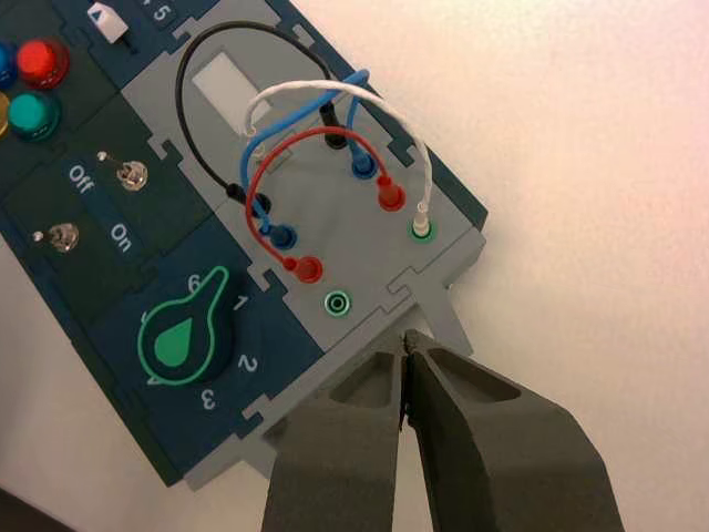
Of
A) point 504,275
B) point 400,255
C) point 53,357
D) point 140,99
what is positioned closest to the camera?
point 400,255

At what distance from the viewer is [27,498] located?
0.362 metres

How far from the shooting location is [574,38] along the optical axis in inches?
12.64

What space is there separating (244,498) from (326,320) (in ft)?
0.556

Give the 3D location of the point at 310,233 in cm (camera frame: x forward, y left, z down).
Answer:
(24.9, 2.2, -1.7)

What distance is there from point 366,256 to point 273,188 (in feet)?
0.208

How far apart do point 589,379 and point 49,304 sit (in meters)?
0.329

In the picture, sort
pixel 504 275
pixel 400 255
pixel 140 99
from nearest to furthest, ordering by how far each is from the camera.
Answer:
pixel 400 255 → pixel 140 99 → pixel 504 275

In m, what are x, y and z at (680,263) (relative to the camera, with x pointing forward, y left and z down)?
(0.290, -0.210, -0.002)

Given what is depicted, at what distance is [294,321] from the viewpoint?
0.245m

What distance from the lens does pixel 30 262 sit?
28.3cm

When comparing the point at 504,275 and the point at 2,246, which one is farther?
the point at 2,246

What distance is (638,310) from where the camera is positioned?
0.292m

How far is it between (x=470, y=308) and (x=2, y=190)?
299 mm

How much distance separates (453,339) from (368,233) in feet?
0.225

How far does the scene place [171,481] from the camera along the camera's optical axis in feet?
0.821

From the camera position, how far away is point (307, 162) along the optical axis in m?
0.254

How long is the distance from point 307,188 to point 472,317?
14.2 cm

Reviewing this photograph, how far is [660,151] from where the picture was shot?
0.986ft

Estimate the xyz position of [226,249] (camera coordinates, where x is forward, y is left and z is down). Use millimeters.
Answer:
(258, 68, -9)

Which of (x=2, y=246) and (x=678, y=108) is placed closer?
(x=678, y=108)

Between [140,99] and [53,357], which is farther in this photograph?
[53,357]

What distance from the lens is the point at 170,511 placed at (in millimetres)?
337
